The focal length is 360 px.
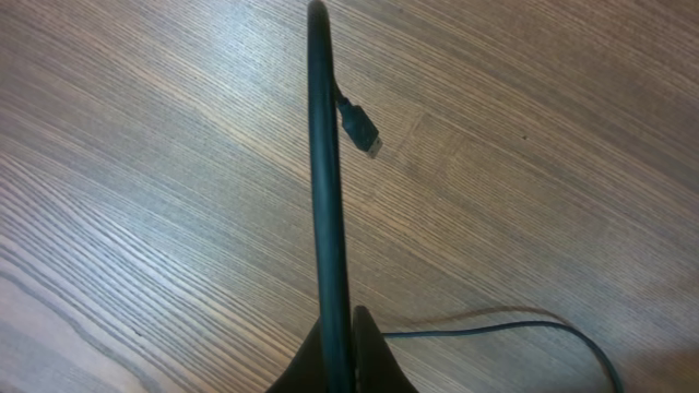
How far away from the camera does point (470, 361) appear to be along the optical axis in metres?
0.303

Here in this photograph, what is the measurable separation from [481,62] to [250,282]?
26.3 centimetres

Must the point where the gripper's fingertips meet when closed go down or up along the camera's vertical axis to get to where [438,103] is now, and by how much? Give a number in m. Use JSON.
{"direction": "up", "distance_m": 0.108}

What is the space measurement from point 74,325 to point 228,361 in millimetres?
155

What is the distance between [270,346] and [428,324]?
143mm

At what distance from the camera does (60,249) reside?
326 millimetres

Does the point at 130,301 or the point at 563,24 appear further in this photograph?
the point at 130,301

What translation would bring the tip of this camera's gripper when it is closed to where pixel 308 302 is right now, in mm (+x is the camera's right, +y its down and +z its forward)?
(-35, 59, 215)

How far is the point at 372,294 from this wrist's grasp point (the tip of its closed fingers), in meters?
0.215

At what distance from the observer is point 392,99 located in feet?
0.925

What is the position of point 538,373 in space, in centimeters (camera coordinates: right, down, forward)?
(16.1, 15.0, 29.9)

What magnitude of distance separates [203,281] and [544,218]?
11.61 inches

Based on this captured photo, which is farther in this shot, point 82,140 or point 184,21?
point 82,140

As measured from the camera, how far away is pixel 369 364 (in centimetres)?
6.3

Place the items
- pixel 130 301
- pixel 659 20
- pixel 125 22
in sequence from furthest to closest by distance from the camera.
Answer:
pixel 130 301 → pixel 125 22 → pixel 659 20

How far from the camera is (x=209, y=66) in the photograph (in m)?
0.292

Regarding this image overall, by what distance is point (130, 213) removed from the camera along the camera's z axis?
31.5 cm

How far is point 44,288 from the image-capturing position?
0.333 m

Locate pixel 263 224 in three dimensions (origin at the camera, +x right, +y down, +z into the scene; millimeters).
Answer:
(-74, 23, 305)

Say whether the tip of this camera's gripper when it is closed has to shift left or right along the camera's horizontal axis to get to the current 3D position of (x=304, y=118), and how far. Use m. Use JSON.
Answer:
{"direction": "left", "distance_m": 0.037}

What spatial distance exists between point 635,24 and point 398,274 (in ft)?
0.855

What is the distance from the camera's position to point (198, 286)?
31.8 centimetres

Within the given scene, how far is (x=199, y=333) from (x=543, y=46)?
37.7 centimetres

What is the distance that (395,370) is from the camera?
2.41 inches

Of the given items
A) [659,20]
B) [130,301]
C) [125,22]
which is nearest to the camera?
[659,20]

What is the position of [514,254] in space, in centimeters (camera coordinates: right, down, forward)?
(13.5, 4.7, 28.9)
